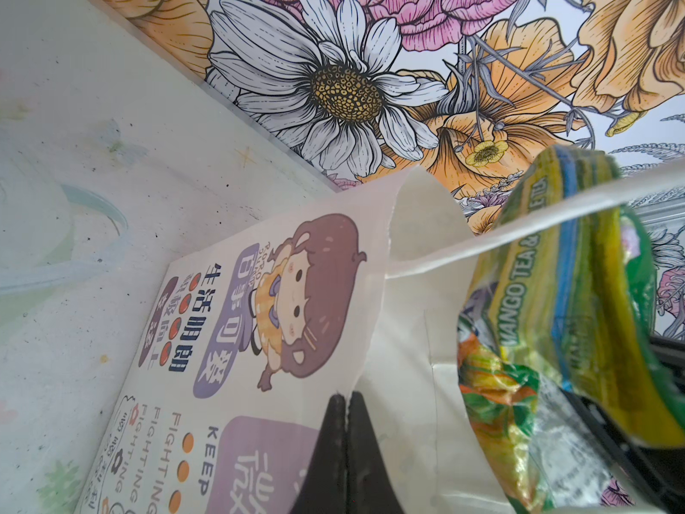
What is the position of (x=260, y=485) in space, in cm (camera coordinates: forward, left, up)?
(11.6, 3.2, -8.4)

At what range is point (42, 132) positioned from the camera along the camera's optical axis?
24.6 centimetres

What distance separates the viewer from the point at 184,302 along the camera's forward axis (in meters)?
0.230

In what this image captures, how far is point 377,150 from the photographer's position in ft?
1.691

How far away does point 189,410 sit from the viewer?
0.549 feet

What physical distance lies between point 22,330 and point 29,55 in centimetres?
21.7

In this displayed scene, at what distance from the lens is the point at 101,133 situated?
0.278 meters

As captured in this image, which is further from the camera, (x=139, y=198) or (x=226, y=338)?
(x=139, y=198)

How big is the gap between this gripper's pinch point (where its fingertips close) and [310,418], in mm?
19

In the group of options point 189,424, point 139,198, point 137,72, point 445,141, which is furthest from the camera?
point 445,141

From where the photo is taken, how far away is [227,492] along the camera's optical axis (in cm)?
12.6

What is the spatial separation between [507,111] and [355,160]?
256 millimetres

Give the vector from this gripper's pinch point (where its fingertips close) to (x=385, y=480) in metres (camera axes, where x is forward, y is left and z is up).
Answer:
(-0.033, -0.007, 0.003)

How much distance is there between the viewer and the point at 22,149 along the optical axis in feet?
0.772

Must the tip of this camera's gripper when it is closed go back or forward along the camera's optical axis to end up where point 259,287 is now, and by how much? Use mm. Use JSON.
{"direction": "forward", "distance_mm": 68}

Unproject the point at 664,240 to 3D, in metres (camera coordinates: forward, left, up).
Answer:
(0.560, -0.645, 0.031)

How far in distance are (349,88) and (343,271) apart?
1.229ft

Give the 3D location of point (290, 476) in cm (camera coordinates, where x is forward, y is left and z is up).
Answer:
(10.6, 1.9, -7.4)

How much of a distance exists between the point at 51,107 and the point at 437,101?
43.8cm

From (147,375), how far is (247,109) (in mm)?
382

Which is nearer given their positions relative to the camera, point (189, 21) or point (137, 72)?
point (137, 72)

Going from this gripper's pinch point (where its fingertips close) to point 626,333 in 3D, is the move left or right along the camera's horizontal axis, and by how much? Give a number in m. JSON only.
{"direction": "right", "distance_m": 0.082}

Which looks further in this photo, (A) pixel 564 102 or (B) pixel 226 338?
(A) pixel 564 102

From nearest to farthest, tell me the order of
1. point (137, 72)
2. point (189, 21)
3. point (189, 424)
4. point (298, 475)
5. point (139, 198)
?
point (298, 475) < point (189, 424) < point (139, 198) < point (137, 72) < point (189, 21)

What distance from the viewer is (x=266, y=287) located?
0.160 meters

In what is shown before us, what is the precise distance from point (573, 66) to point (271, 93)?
1.322 ft

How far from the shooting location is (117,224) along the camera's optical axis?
10.79 inches
